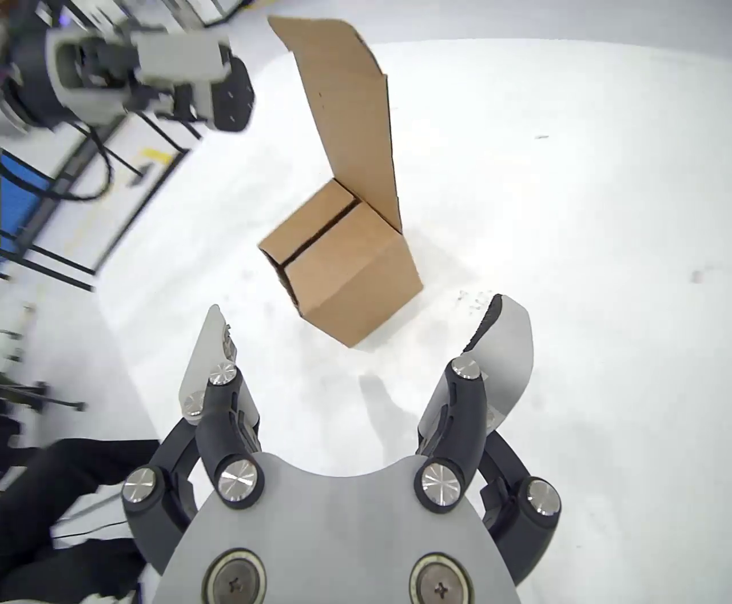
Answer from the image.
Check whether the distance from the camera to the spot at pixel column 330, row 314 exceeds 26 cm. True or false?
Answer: false
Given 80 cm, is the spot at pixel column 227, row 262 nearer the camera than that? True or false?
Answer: true
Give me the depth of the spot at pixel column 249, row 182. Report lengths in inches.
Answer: 15.6
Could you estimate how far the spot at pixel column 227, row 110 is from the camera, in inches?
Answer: 9.2
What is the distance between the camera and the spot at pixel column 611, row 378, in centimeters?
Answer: 15.2
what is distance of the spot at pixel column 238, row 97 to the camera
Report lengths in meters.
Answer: 0.234
